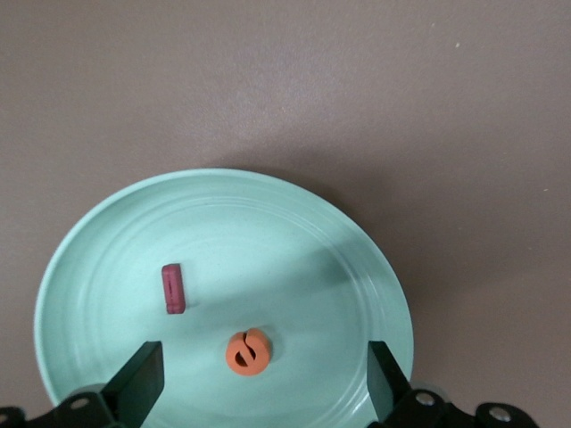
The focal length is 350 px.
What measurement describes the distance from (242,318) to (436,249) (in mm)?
117

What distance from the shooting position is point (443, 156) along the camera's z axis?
183mm

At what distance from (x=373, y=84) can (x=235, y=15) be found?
77 mm

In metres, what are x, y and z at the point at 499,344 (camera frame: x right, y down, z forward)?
(0.126, 0.076, 0.205)

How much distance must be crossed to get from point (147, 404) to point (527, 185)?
0.212 metres

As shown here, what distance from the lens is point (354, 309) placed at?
192 millimetres

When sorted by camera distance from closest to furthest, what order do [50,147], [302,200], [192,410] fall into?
[302,200]
[50,147]
[192,410]

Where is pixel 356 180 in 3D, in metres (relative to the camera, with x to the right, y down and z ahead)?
(0.037, -0.020, 0.186)

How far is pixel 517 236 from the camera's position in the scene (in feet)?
0.628

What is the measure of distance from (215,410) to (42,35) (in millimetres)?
227

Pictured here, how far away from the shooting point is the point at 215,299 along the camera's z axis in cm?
19.5

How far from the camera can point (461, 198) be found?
0.187m

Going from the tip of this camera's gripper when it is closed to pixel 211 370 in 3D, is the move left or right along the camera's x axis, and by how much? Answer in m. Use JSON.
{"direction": "left", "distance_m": 0.035}

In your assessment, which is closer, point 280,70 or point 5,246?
point 280,70

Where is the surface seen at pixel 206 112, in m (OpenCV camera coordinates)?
(-0.043, -0.055, 0.179)

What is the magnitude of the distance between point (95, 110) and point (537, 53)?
0.227 meters

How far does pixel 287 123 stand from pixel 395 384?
0.422 feet

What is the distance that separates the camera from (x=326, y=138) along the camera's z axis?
0.181m

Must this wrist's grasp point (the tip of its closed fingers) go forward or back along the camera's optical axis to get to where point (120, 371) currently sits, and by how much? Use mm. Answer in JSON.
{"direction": "back", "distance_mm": 42}

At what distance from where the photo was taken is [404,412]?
98 mm

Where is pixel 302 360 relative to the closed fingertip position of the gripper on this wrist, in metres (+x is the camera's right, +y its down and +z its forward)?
(0.019, 0.021, 0.037)

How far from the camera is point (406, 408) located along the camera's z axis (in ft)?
0.328

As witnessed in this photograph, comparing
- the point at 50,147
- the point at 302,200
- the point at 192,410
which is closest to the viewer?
the point at 302,200

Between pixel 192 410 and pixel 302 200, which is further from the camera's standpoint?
pixel 192 410

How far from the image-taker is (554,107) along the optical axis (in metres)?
0.177

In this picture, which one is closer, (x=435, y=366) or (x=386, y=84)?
(x=386, y=84)

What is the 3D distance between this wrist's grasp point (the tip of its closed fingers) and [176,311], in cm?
5.8
